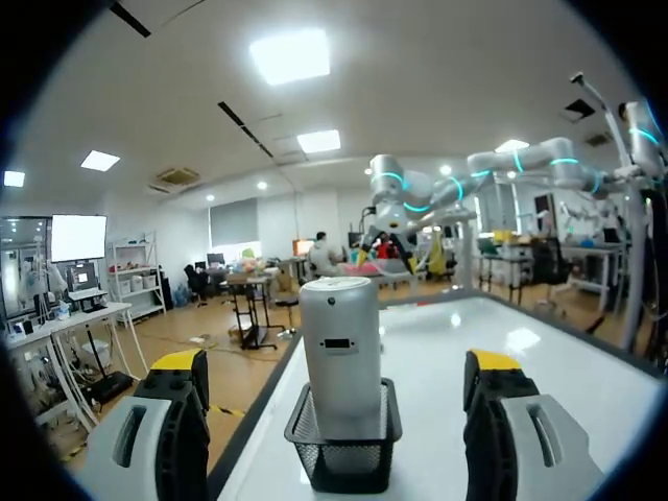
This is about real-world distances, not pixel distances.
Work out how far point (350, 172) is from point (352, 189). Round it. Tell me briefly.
Roughly 0.8 meters.
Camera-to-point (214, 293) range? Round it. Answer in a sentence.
It's about 4.9 meters away.
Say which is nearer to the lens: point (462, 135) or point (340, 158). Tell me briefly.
Point (462, 135), by the look of it.
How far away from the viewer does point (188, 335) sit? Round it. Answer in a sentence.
The depth is 2.4 meters.
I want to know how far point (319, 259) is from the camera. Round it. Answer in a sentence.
That's 4.2 meters.
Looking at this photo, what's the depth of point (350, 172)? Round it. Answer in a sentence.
The depth is 4.5 meters.
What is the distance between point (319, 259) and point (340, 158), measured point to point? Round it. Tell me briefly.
roughly 1.9 meters
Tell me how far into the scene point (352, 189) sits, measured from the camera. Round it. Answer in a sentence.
Its depth is about 5.2 meters.
